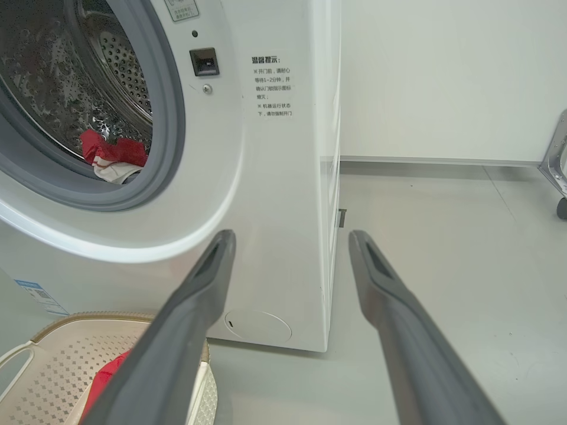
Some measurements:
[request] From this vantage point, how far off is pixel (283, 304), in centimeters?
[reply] 39.2 centimeters
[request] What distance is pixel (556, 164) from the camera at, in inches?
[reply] 29.8 inches
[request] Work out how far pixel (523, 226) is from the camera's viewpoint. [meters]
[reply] 0.695 meters
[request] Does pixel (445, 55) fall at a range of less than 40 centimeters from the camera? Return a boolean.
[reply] False
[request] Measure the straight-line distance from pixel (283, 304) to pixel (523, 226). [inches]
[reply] 25.9 inches
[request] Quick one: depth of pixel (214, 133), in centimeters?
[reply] 26.7 centimeters
